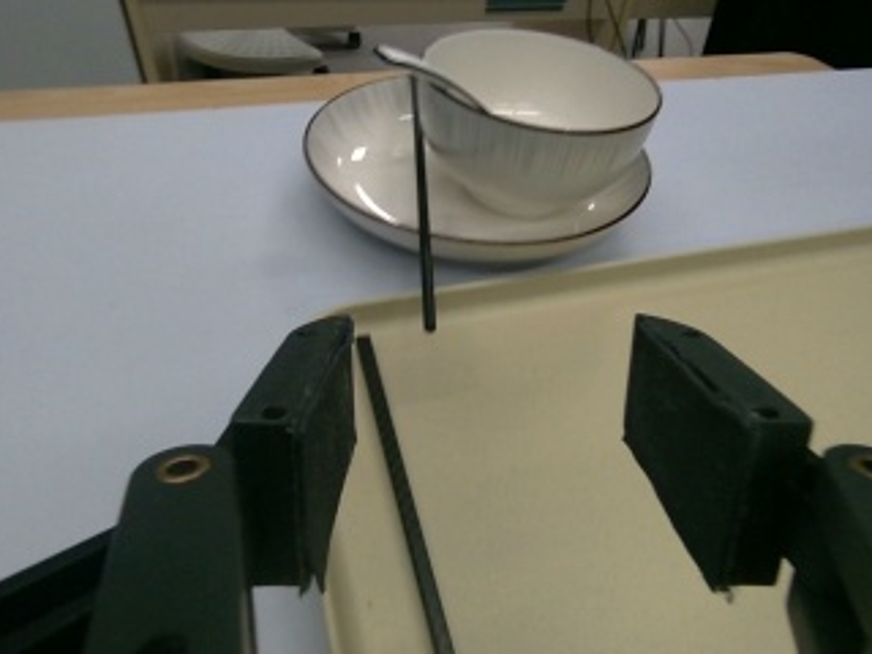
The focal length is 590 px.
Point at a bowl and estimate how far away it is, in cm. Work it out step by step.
Location: (538, 153)
Endpoints: (419, 106), (642, 143)
Span in the image = sqrt((642 - 419)**2 + (143 - 106)**2) = 226 px
Real span ~ 10.0 cm
Distance = focal length * real span / span in the image = 590 * 10.0 / 226 = 26.1 cm
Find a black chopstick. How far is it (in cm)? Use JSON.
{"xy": [415, 121], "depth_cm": 28.2}
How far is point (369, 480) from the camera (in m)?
0.196
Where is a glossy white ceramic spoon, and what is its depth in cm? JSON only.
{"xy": [393, 55], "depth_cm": 23.3}
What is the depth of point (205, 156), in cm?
34.2
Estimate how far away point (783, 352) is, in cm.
25.5
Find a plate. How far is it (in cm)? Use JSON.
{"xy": [361, 134], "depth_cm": 34.3}
